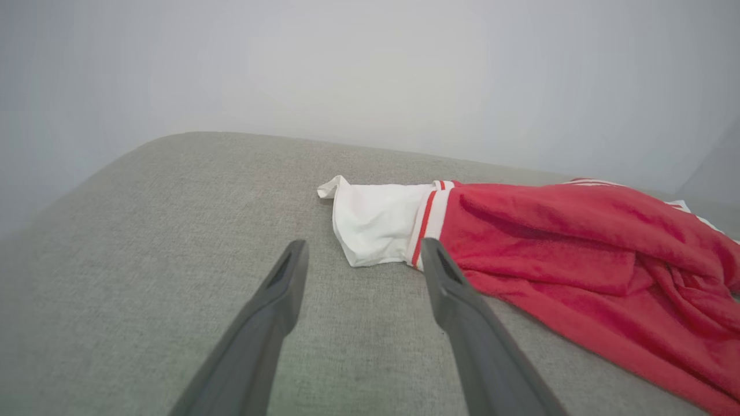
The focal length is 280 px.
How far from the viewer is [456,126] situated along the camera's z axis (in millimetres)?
555

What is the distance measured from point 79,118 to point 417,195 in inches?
30.52

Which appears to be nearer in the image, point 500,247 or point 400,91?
point 500,247

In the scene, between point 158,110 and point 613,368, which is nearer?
point 613,368

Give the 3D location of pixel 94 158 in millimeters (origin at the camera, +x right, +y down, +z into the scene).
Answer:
(-640, -143, 625)

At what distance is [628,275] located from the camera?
0.646 ft

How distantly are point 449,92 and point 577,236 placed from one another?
39.8 cm

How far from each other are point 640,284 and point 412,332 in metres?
0.183

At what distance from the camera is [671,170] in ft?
1.931

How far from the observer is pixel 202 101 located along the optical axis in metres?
0.544

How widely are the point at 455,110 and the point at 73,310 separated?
0.571 meters

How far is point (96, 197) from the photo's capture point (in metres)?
0.259

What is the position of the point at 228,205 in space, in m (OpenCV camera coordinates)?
(-0.128, -0.013, 0.252)

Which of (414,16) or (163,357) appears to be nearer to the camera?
(163,357)

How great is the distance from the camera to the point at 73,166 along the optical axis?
2.099 ft

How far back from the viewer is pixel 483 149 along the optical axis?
1.899ft

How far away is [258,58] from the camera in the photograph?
49.5cm

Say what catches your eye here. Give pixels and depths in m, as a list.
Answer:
- garment (578,231): 0.201 m
